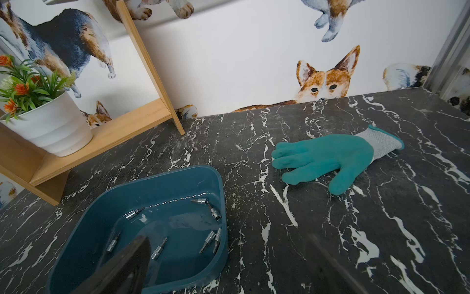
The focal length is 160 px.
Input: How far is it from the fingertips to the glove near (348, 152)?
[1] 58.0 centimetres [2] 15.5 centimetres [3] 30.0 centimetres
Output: [3]
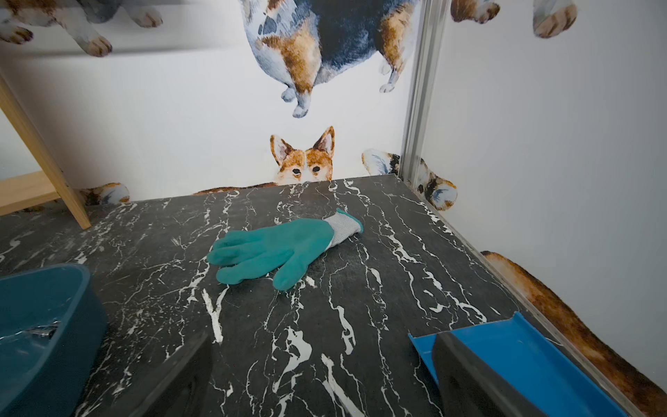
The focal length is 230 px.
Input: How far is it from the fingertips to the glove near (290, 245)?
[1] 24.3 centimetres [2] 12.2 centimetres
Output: [1]
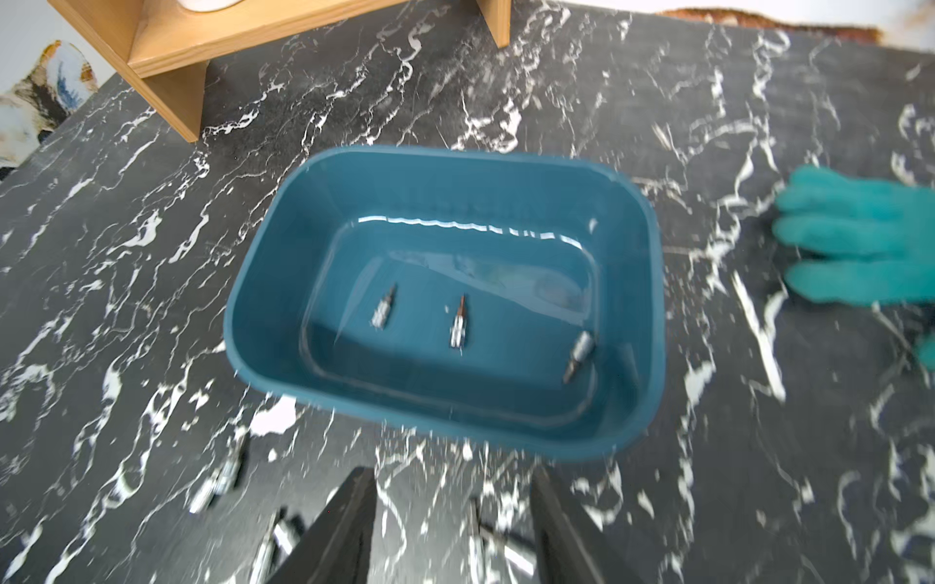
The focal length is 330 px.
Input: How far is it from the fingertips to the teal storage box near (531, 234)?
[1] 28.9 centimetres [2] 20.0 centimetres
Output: [2]
